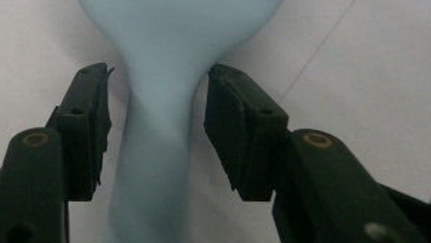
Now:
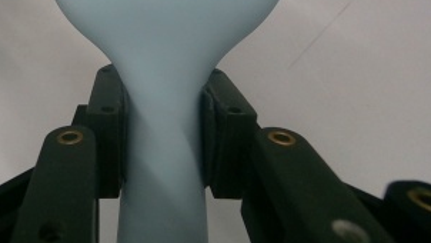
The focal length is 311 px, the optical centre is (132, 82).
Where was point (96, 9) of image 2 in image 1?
moved
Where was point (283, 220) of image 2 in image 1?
on the gripper
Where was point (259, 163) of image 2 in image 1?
on the gripper
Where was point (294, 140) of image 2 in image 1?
on the gripper
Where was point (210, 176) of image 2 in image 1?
on the gripper
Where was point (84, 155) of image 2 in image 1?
on the gripper
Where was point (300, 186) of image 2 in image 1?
on the gripper
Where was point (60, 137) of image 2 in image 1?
on the gripper
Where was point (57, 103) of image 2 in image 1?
out of view
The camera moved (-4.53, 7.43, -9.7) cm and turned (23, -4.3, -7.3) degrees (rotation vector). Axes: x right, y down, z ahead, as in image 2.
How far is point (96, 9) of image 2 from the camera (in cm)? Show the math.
Same point in image 1: it moved, so can't triangulate
Estimated depth ≈ 7.5 cm
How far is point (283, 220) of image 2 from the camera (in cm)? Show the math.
Same point in image 1: it moves with the camera, so can't triangulate
Estimated depth ≈ 5.3 cm
